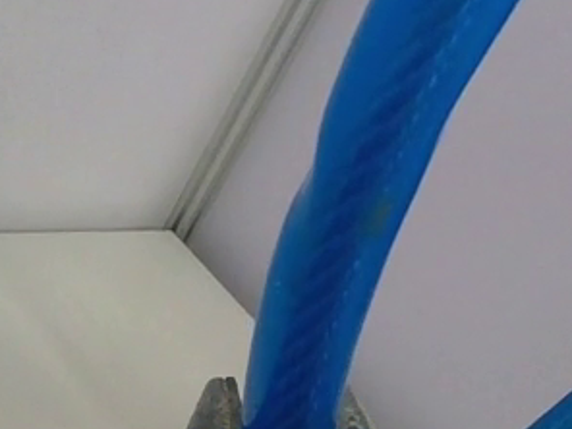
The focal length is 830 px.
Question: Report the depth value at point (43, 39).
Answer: Looks like 78.2cm.

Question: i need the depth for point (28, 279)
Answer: Approximately 83.0cm.

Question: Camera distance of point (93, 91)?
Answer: It's about 86.2cm away.

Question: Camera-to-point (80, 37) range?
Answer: 80.7cm from the camera.

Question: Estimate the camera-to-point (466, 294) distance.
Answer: That's 87.4cm.

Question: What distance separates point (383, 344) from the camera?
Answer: About 93.1cm from the camera.

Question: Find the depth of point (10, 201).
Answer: The depth is 87.4cm.

